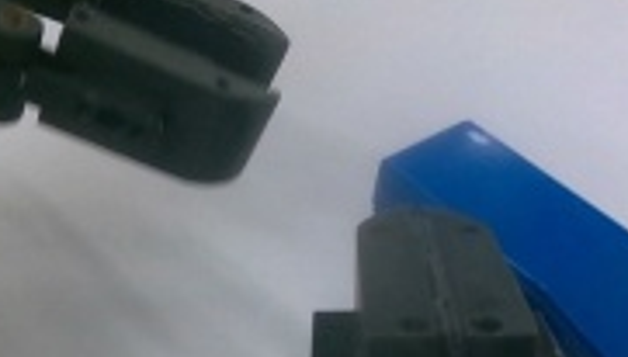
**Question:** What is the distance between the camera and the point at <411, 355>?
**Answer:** 6.4 cm or so.

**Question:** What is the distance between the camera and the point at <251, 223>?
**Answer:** 21.9 cm or so.

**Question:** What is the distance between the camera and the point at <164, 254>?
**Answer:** 21.1 cm or so.

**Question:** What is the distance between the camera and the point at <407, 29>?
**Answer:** 30.7 cm or so.

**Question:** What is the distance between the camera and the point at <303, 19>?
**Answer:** 32.2 cm or so.

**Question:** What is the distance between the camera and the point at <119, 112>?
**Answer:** 13.8 cm or so.

